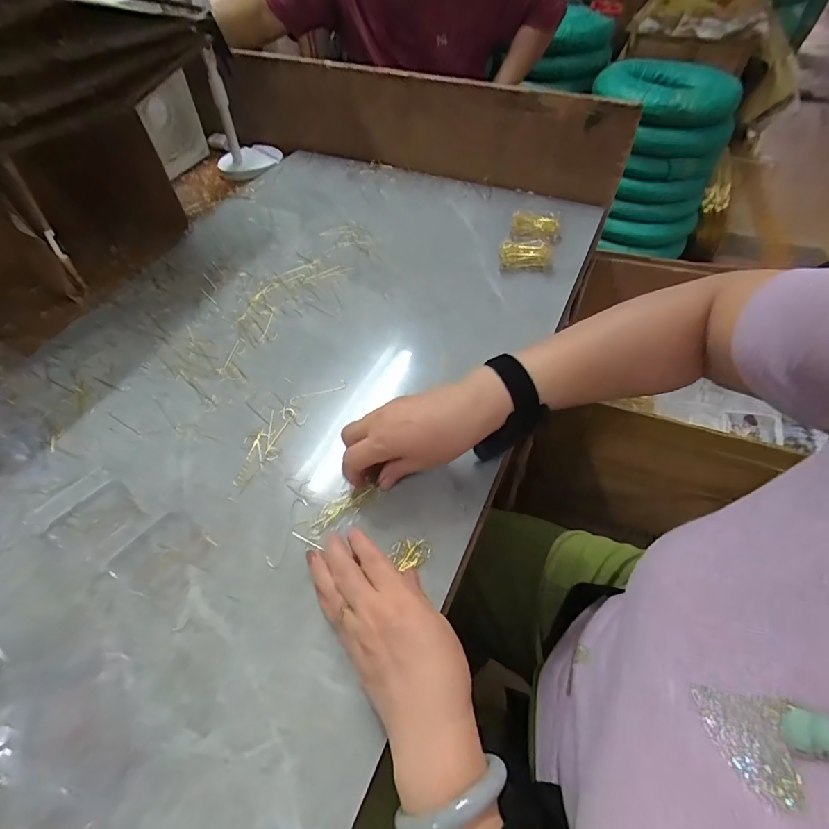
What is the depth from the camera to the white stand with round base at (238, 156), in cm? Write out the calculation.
Edges: (203, 48), (279, 163)
True size across the view ≈ 25.4 cm
Size in the image = sqrt((279 - 203)^2 + (163 - 48)^2) = 138 px
Focal length ≈ 440 px
Distance from the camera = focal length * true size / size in the image = 440 * 25.4 / 138 = 81.0 cm
